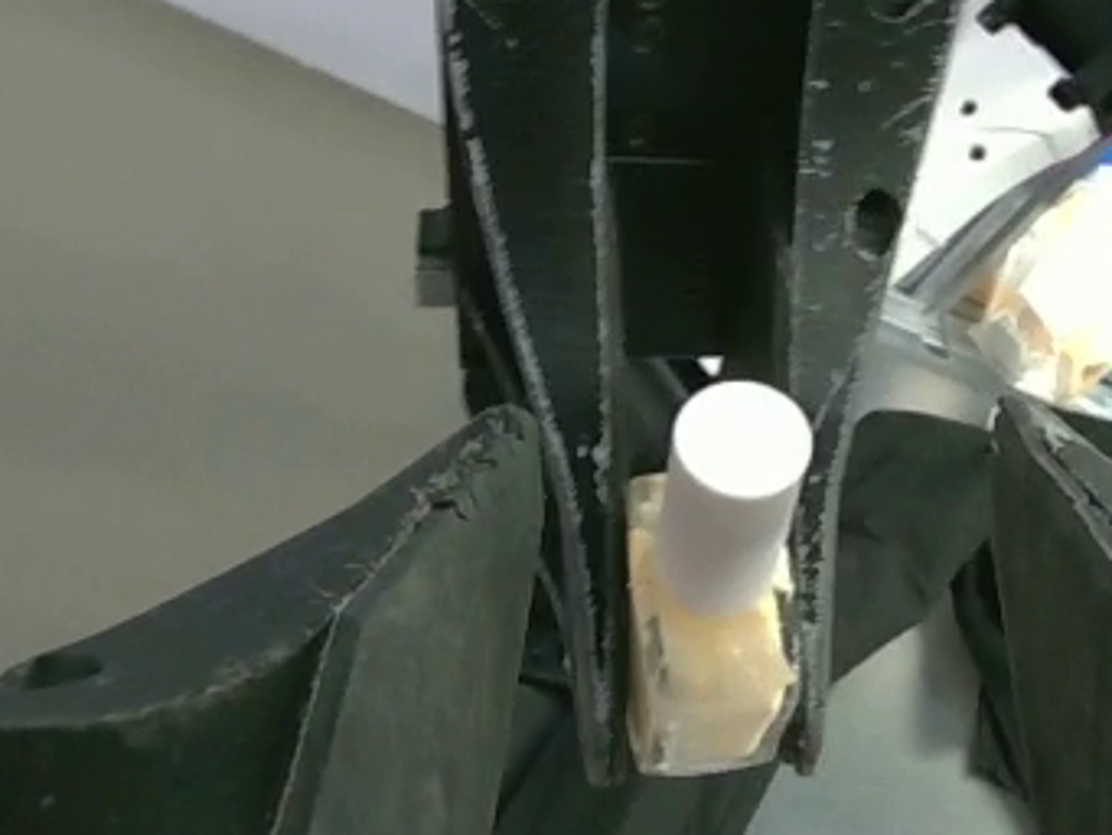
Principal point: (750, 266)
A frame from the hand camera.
- Using the camera axes x right, y down, z forward, what are the x, y, z coordinates of the small polish bottle in centimeters?
= (-0.4, 5.2, 16.3)
